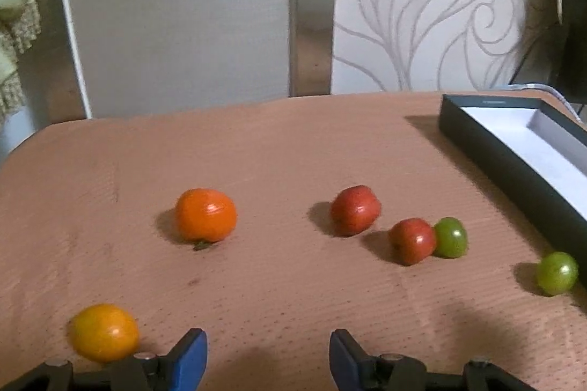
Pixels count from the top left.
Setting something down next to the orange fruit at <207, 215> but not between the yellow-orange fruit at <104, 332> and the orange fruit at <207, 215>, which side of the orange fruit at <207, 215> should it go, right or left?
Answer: right
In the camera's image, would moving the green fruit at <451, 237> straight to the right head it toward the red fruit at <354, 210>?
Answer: no
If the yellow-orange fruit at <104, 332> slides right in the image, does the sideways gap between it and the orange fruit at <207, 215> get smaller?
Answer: yes
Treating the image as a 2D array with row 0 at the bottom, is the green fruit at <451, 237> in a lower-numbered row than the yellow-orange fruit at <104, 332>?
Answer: no
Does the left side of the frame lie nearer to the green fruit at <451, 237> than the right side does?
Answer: no
